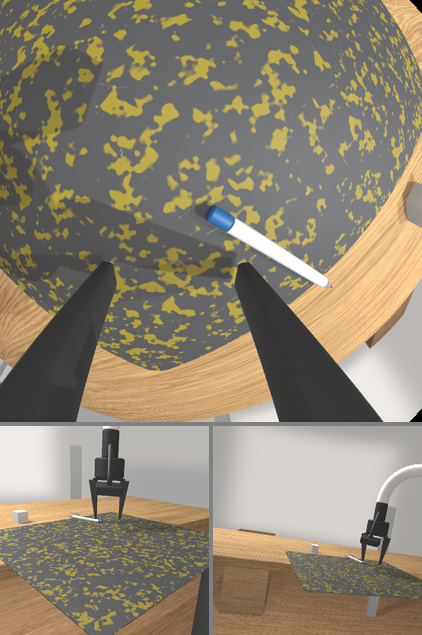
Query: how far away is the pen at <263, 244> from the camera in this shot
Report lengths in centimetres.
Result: 9.2 cm
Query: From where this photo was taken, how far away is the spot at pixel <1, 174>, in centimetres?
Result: 6.1 cm
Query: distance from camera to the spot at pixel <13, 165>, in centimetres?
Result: 6.2 cm
